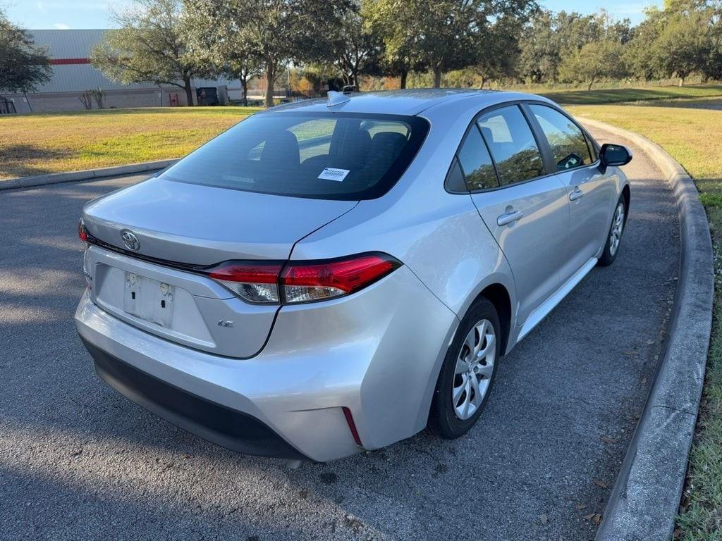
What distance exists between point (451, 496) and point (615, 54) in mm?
66486

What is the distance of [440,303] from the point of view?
7.38 feet

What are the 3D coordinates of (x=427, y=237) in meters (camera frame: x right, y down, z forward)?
(0.28, -0.14, 2.24)

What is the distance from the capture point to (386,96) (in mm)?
3189

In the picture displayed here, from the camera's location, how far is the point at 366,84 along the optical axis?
214 ft

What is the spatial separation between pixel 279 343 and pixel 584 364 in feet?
7.61

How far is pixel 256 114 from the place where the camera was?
140 inches

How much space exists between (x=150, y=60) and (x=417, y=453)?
163 feet

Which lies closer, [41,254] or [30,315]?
[30,315]

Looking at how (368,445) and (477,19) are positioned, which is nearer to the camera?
(368,445)

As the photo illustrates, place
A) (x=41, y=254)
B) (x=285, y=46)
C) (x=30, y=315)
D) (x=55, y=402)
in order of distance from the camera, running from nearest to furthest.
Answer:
(x=55, y=402) → (x=30, y=315) → (x=41, y=254) → (x=285, y=46)

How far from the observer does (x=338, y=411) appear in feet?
6.59

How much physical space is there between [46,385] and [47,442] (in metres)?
0.60

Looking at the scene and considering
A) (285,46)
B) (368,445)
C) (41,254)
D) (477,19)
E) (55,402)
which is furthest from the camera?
(477,19)

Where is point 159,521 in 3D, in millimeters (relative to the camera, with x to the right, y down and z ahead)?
(-846, 1056, 2246)

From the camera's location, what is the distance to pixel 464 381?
2.66 m

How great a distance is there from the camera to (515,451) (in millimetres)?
2658

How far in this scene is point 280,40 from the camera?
28234 mm

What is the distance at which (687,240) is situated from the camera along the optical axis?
5.23 meters

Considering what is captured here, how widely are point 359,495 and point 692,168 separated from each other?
8.97 m

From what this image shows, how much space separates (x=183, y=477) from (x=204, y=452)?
190 millimetres

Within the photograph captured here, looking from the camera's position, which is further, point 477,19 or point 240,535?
point 477,19

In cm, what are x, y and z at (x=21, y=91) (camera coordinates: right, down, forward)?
(-2877, -1515, 4531)
